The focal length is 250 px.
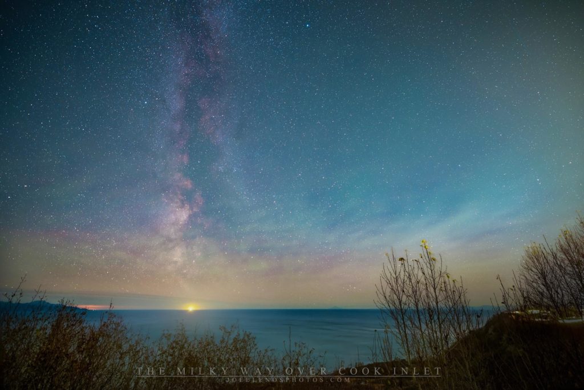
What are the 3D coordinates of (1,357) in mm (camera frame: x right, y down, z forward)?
(-4967, 2774, 4227)

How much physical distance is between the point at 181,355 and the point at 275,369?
3.22 m

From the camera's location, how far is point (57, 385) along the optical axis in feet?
17.4

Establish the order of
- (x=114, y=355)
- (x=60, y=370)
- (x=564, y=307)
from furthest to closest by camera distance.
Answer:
(x=564, y=307), (x=114, y=355), (x=60, y=370)

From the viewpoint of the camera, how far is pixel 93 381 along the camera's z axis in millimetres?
6031

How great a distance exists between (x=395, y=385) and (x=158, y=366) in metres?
7.92

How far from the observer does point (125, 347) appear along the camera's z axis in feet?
24.6

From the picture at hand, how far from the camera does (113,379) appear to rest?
644 cm

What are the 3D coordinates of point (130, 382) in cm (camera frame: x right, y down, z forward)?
(-447, 520, 684)

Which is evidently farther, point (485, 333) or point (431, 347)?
point (485, 333)

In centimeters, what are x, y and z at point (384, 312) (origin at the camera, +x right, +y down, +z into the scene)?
(244, 309, 649)

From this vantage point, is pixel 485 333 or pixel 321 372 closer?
pixel 321 372

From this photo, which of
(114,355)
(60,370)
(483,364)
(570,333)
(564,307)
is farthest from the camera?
(564,307)

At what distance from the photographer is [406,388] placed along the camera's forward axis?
28.0ft

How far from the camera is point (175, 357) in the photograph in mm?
7715

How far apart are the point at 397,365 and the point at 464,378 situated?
5.45 m

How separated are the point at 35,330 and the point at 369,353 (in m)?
47.7

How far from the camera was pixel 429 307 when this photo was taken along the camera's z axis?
6.29m

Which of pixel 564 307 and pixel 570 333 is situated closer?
pixel 570 333

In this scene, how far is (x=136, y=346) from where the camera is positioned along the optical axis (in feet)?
24.4

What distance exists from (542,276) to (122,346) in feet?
58.4

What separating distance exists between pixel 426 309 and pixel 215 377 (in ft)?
23.1

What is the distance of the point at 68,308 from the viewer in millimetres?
6188
